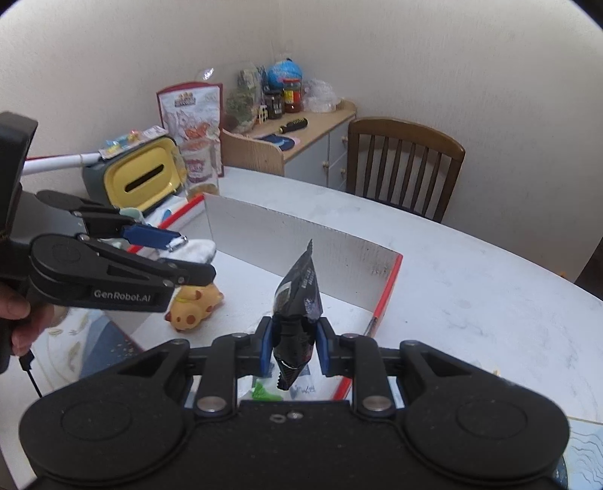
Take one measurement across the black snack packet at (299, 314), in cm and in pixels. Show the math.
Real size ≈ 2.2 cm
Opposite edges: (273, 312), (319, 317)
Apparent size = √((319 - 273)² + (317 - 312)²) = 46 px
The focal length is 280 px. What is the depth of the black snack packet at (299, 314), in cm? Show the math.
Distance = focal length × real size / apparent size = 280 × 2.2 / 46 = 13.4 cm
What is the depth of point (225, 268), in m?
0.417
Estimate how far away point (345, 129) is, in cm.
94.7
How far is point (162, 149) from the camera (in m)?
0.497
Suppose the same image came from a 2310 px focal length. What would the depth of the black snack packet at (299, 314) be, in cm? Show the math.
Distance = focal length × real size / apparent size = 2310 × 2.2 / 46 = 110.5 cm
